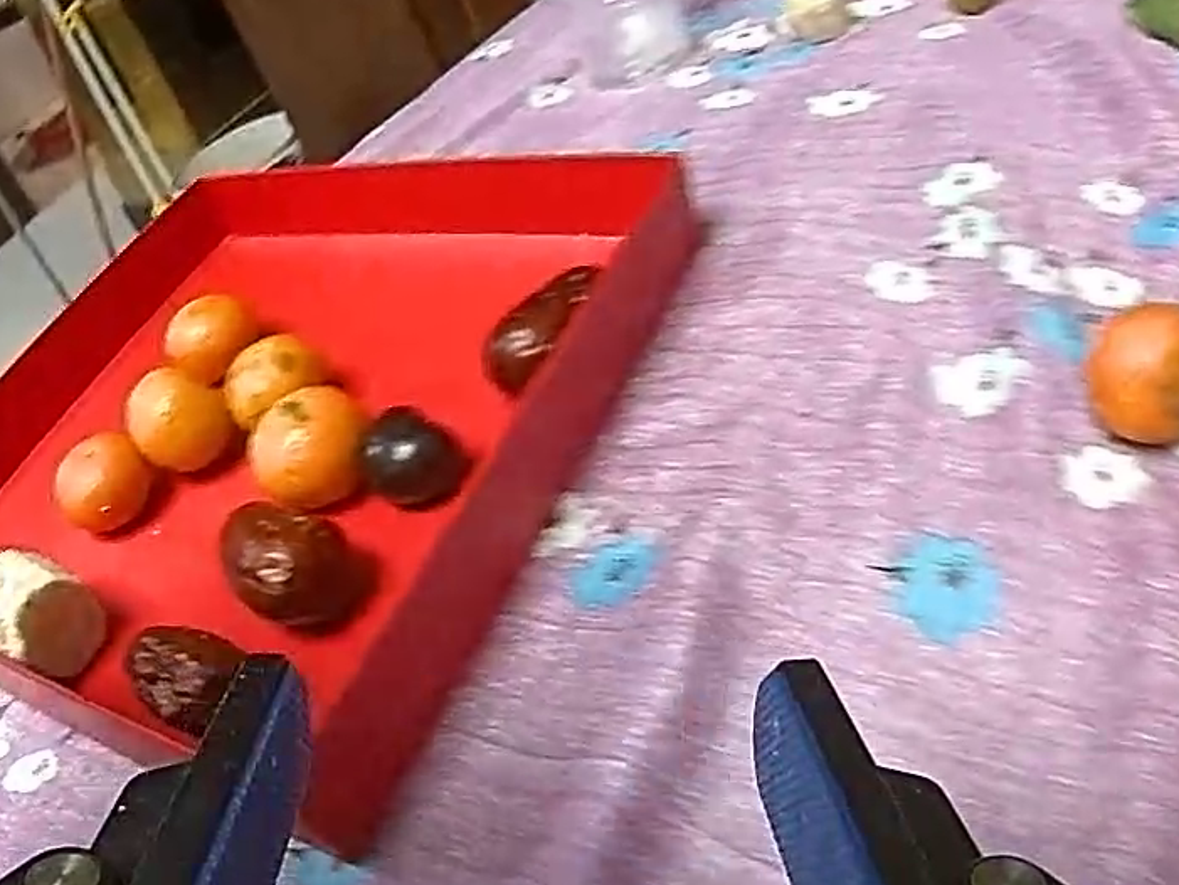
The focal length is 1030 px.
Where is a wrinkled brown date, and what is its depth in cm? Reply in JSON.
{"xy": [518, 345], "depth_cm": 28.7}
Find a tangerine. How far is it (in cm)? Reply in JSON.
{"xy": [1152, 367], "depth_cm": 20.0}
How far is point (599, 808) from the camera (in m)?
0.201
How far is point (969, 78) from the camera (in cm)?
37.0
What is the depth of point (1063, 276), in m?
0.267
